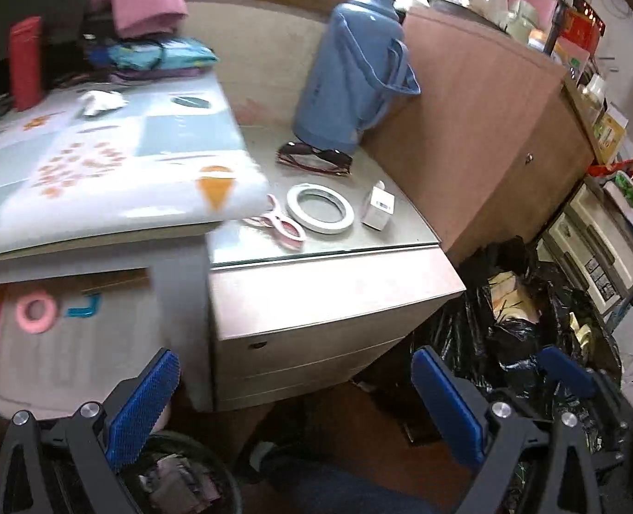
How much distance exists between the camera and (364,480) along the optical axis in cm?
36.8

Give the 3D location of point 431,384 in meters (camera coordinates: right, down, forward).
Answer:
(0.044, 0.046, 0.092)

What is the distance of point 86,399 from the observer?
0.677 ft

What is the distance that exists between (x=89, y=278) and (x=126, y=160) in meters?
0.22

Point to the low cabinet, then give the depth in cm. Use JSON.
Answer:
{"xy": [320, 302], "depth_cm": 33.3}

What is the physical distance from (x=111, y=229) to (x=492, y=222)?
1.894 feet

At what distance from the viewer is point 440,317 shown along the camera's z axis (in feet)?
1.86

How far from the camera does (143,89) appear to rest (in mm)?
297

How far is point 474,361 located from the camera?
46.5 cm

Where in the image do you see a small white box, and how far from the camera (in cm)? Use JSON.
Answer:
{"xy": [378, 205], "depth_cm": 42.8}

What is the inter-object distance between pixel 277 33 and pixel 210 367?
658 mm

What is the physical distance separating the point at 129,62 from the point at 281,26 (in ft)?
1.08

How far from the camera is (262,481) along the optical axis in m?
0.59

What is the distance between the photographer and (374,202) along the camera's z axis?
42.9 centimetres

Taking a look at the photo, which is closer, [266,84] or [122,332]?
[122,332]

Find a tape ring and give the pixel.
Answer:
(320, 203)

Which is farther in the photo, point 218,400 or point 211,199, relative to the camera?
point 218,400

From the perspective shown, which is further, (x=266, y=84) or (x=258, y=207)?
(x=266, y=84)

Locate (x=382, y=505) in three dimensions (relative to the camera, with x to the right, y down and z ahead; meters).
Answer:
(0.103, 0.345, 0.277)

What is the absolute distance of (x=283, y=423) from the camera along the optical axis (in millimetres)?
658

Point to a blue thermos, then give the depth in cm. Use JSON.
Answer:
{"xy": [352, 71], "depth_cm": 44.0}
